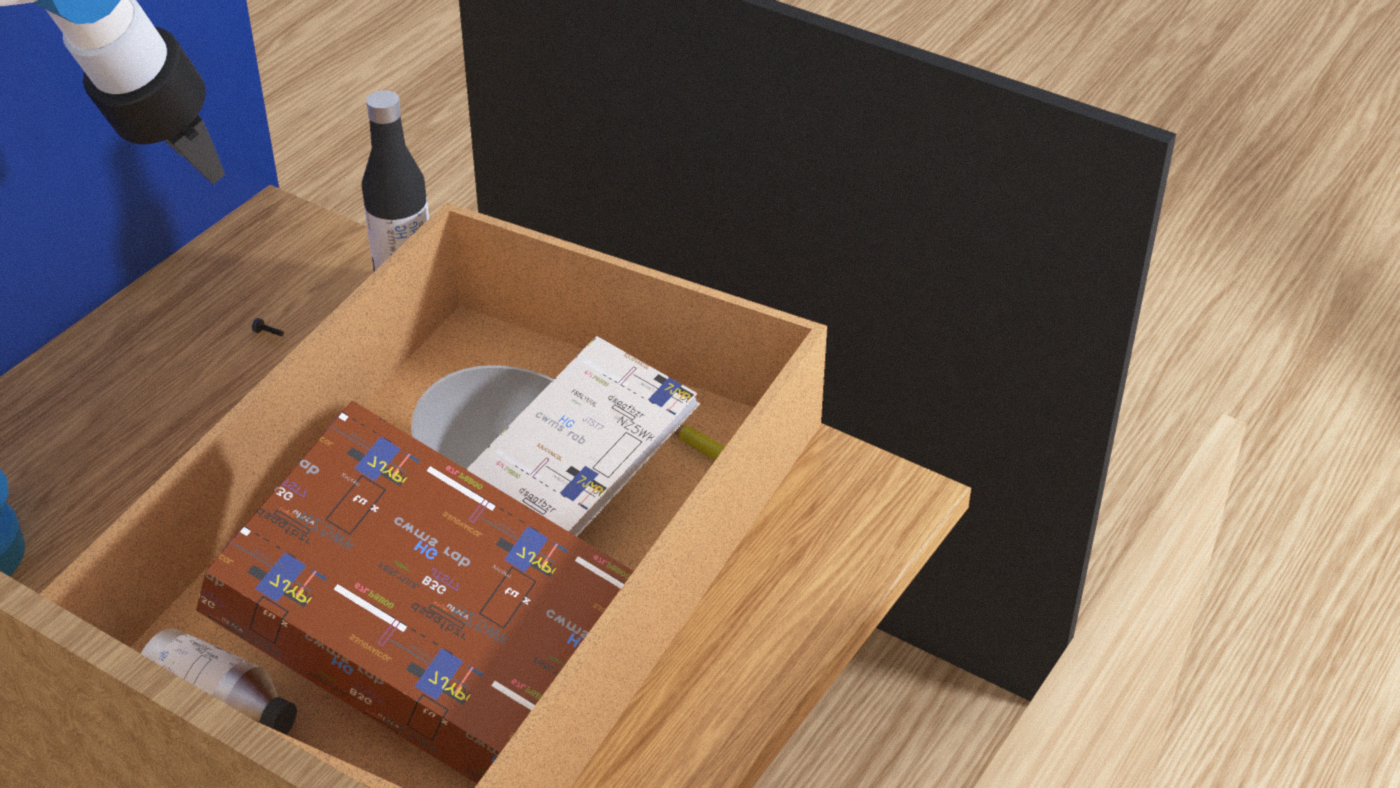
Input: Which of the two, the box at pixel (x=411, y=590) or the bolt at pixel (x=261, y=326), is further from the camera?
Output: the bolt
Input: distance from camera to point (x=763, y=709)?
Output: around 5.0ft
Input: Measure the bolt at pixel (x=261, y=326) to the bottle at pixel (x=390, y=181), straight line.
Output: around 0.7ft
Input: camera to point (x=557, y=554) distance pls
Output: around 5.1ft
Input: Tell me how far into the scene the book at pixel (x=585, y=435) sits, measured from the camera.
Output: around 5.4ft
Input: Range to point (x=146, y=557)?
Output: around 5.1ft
Input: Tell me the distance between the camera and the bottle at pixel (x=390, y=181).
Output: around 5.9ft
